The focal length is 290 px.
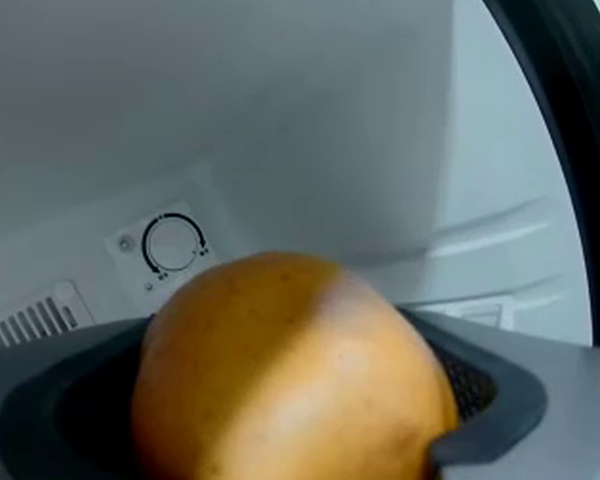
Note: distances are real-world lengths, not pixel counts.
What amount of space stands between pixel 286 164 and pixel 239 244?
0.09 m

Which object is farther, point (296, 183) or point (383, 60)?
point (296, 183)

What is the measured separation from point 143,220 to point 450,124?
18.9 centimetres

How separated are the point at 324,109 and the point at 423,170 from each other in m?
0.06

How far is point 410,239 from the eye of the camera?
148 mm

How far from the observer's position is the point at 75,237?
0.15 metres

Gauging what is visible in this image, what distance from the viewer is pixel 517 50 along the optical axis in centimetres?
8.9

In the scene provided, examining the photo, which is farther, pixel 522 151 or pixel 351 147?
pixel 351 147

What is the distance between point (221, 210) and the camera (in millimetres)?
220

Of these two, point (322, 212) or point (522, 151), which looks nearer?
point (522, 151)

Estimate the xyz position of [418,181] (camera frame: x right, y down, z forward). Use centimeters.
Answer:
(5.6, -2.6, 13.0)

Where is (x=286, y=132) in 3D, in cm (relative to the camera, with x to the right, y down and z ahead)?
(-0.7, -6.2, 15.9)

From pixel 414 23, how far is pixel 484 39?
29mm

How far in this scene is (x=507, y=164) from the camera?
10.5 cm

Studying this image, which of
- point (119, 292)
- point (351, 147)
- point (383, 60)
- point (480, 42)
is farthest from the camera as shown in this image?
point (119, 292)

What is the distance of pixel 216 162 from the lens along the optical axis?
200 millimetres

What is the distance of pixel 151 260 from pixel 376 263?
0.14 meters

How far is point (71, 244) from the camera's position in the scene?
0.15 metres

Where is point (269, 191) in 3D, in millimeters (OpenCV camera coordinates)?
(-21, -33, 192)

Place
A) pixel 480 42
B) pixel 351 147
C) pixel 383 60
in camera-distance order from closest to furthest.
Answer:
pixel 480 42, pixel 383 60, pixel 351 147

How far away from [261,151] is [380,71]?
0.09 m

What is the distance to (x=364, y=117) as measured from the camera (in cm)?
12.7

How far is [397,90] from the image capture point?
11.2 cm
